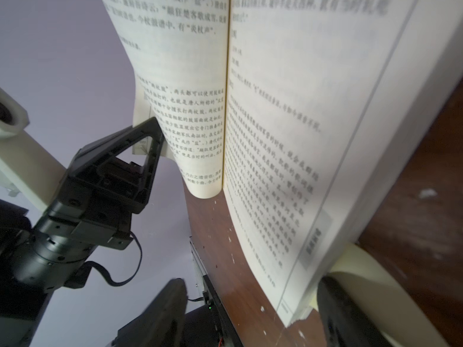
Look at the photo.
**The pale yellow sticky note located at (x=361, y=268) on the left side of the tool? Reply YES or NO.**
NO

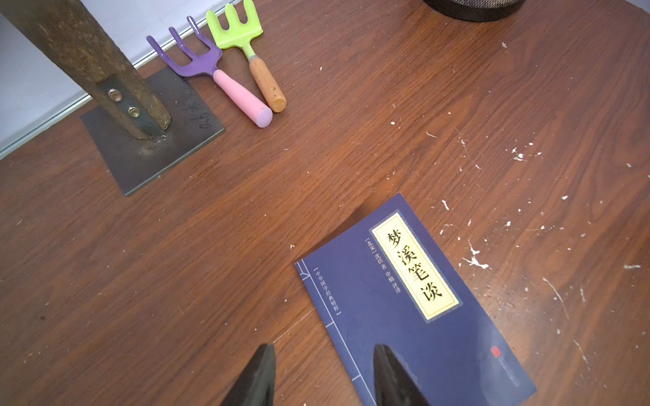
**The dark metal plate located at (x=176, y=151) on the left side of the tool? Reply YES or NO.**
YES

